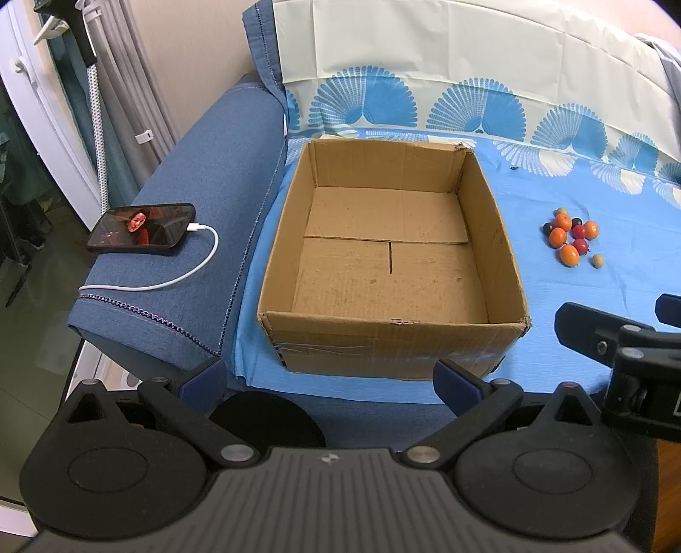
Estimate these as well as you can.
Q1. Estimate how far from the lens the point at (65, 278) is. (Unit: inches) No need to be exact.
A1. 34in

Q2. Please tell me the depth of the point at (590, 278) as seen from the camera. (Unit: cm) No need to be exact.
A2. 44cm

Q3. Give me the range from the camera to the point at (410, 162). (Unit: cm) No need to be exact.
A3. 50cm

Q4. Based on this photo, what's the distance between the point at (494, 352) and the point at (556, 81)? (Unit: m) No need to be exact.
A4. 0.75m

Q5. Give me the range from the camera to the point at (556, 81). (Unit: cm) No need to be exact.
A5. 53cm

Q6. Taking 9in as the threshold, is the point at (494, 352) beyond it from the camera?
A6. yes

